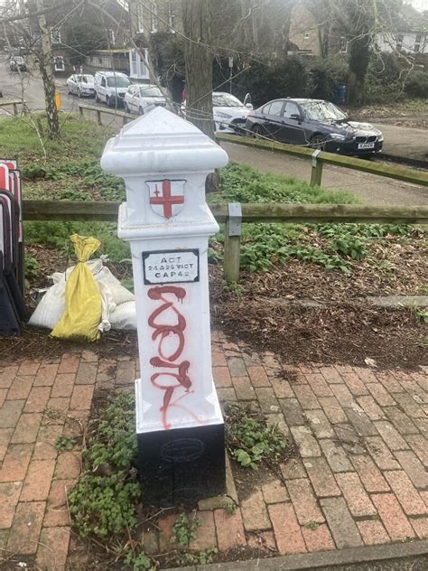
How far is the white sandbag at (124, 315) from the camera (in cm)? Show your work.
Endpoints: (126, 301), (126, 330)
Real span ≈ 22.1 cm
Apparent span = 330 − 301 = 29 px
Focal length ≈ 500 px
Distance = focal length × real span ÷ apparent span = 500 × 22.1 ÷ 29 = 381.0 cm
